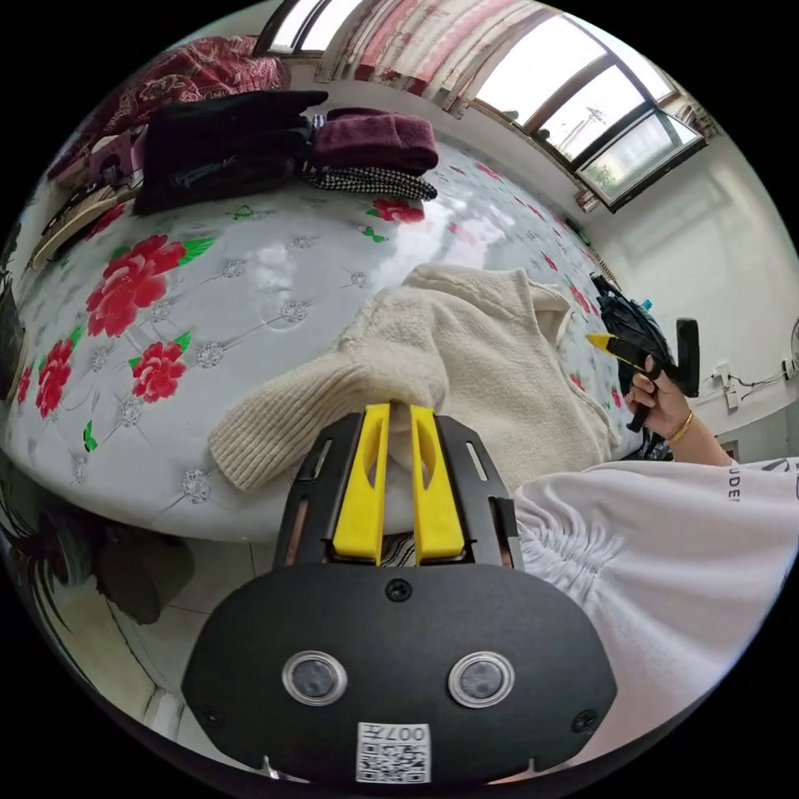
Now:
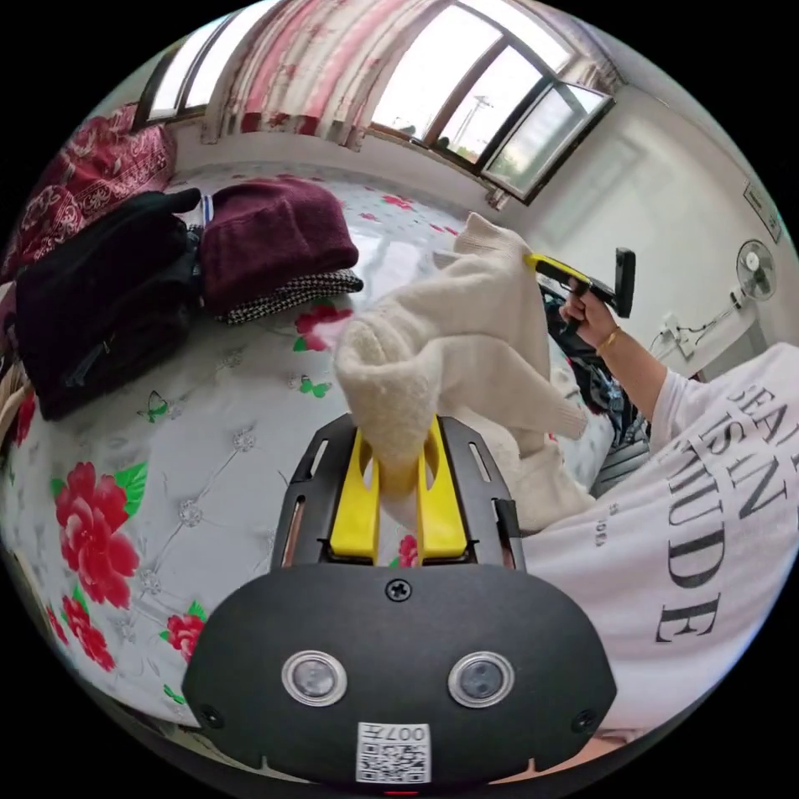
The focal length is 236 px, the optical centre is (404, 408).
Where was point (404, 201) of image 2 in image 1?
[495, 173]
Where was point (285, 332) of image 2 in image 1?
[363, 203]
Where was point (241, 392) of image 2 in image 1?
[315, 220]
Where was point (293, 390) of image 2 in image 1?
[357, 231]
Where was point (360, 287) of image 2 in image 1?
[434, 196]
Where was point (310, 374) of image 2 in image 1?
[374, 228]
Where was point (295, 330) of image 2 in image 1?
[372, 204]
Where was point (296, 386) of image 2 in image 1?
[360, 230]
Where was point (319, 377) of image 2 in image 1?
[380, 231]
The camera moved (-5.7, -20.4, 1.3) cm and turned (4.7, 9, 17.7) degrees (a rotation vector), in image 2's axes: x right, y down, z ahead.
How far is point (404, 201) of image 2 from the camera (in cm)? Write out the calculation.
Same point in image 1: (495, 173)
Lens distortion: too large to triangulate
Depth by eye: about 111.7 cm
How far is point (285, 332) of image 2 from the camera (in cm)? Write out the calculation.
Same point in image 1: (363, 203)
Lens distortion: too large to triangulate
Depth by eye: about 36.1 cm
